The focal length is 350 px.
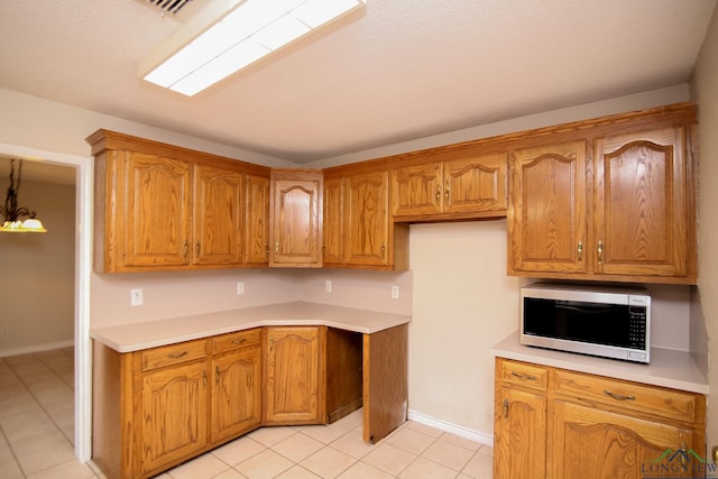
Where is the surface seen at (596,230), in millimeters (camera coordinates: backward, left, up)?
(-1906, -1285, 49)

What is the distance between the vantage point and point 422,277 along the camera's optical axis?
296cm

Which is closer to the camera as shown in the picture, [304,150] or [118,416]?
[118,416]

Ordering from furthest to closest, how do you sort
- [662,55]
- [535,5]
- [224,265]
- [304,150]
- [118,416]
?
1. [304,150]
2. [224,265]
3. [118,416]
4. [662,55]
5. [535,5]

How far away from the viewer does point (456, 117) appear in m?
2.49

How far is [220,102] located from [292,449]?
7.97 ft

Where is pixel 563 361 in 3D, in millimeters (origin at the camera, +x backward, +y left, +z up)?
(-1820, -1059, -633)

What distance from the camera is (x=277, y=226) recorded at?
3207 millimetres

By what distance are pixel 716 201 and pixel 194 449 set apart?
306 centimetres

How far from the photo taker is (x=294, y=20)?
1.22 meters

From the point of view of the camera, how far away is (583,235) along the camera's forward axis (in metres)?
1.94

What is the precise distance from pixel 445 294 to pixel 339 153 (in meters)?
1.70

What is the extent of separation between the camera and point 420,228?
9.78 ft

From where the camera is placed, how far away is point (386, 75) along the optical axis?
189cm

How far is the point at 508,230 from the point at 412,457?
5.56 ft

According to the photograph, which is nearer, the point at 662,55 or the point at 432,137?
the point at 662,55

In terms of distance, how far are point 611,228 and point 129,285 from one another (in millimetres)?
3139

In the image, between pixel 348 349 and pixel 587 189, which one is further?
pixel 348 349

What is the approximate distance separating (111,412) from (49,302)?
13.3ft

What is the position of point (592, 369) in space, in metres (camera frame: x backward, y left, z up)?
(-1.73, -1.15, -0.64)

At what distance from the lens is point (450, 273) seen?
2.81 m

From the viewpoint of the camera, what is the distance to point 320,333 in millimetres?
2824

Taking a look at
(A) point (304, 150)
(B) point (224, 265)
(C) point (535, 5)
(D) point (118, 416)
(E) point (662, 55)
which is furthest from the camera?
(A) point (304, 150)
